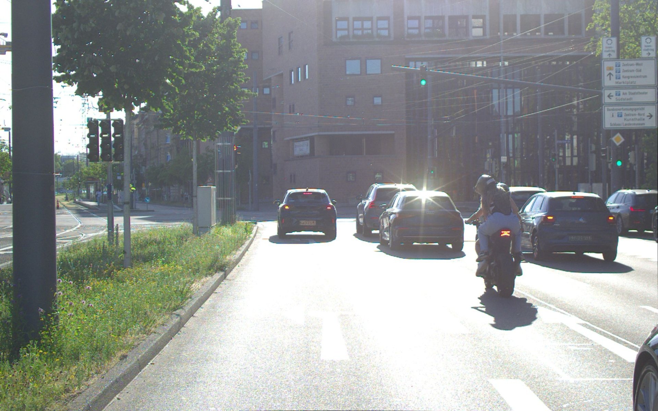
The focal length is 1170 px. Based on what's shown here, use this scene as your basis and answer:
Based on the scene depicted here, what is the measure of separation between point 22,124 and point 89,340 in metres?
1.91

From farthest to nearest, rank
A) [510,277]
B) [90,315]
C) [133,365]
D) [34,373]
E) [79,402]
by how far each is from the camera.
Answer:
[510,277], [90,315], [133,365], [34,373], [79,402]

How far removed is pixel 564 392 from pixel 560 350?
7.22ft

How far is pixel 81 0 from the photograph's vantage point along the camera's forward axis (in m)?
17.8

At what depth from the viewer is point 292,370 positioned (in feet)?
32.2

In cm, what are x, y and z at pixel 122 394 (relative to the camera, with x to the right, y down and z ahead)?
(-145, 136, 833)

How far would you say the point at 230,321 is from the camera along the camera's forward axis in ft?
43.1

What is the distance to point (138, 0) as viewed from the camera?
662 inches

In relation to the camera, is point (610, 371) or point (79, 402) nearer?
point (79, 402)

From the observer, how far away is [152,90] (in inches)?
694

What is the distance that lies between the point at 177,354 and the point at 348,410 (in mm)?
2974

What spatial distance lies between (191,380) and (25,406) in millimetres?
2348

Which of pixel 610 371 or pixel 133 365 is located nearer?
pixel 133 365

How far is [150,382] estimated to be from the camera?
9082mm

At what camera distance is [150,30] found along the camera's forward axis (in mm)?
16836

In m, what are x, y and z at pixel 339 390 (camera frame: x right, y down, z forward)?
(0.09, 1.41, 8.82)

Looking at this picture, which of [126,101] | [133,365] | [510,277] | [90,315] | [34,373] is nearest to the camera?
[34,373]

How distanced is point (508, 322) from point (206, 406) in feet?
19.9

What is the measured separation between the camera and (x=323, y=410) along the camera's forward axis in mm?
8023

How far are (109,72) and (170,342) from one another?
6.92m

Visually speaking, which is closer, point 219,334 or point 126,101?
point 219,334

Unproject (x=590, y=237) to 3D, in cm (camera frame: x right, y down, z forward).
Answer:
(544, 75, 2423)

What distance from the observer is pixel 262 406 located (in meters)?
8.16
